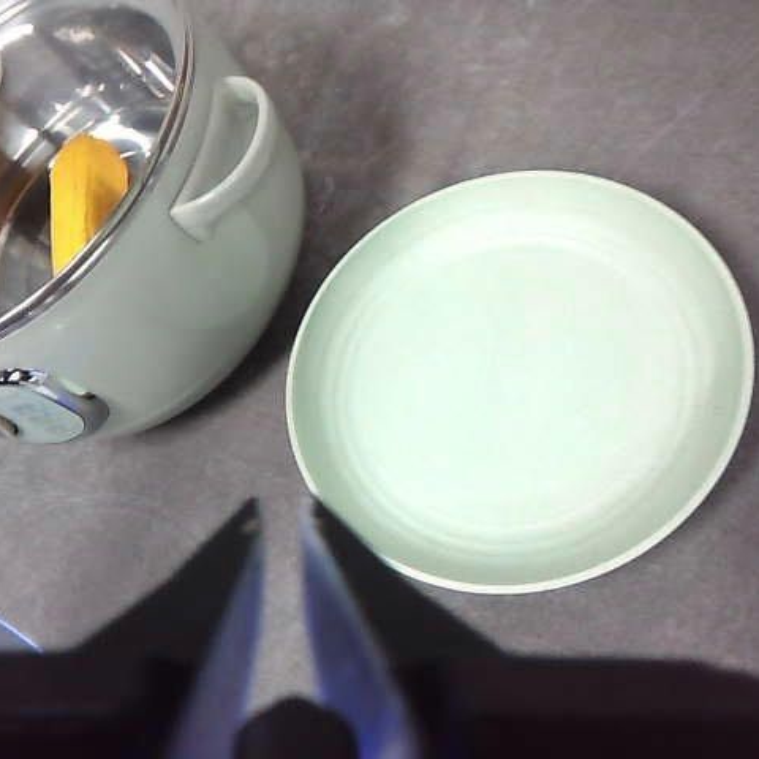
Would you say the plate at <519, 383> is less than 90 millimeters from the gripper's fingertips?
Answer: Nope.
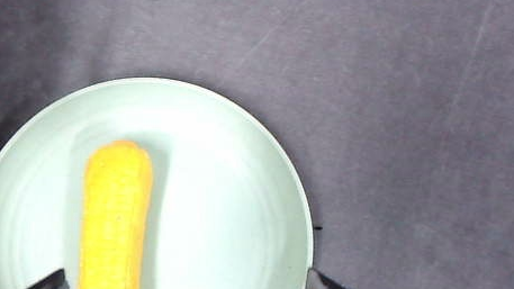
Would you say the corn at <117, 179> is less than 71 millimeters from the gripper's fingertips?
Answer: Nope.
